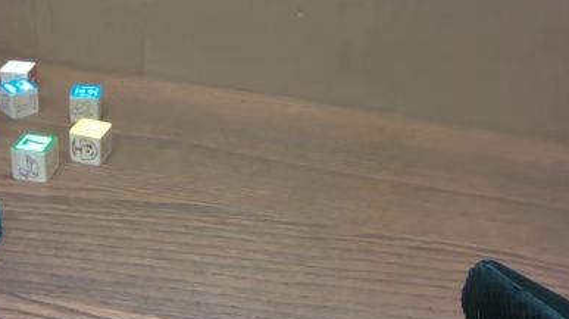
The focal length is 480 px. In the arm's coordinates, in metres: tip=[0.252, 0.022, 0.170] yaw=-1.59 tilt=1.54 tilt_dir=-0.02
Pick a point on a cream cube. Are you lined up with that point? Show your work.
Cream cube: pixel (88, 138)
Where the gripper would land if lowered straight down: below the picture
Gap right in the picture ≈ -0.118 m
Gap up in the picture ≈ 0.305 m
Picture right, in the arm's axes = (cos(yaw), sin(yaw)) = (cos(-1.59), sin(-1.59)) = (-0.019, -1.000)
Picture up, in the arm's axes = (-sin(yaw), cos(yaw)) = (1.000, -0.019)
Move = gap right * picture right + gap up * picture up = -0.118 * (-0.019, -1.000) + 0.305 * (1.000, -0.019) = (0.307, 0.112) m
Target = tip + move = (0.252, 0.022) + (0.307, 0.112) = (0.559, 0.134) m
Length of the move = sqrt(0.307^2 + 0.112^2) = 0.327 m
Lined up (within 0.02 m)? 0.327 >= 0.02, so no
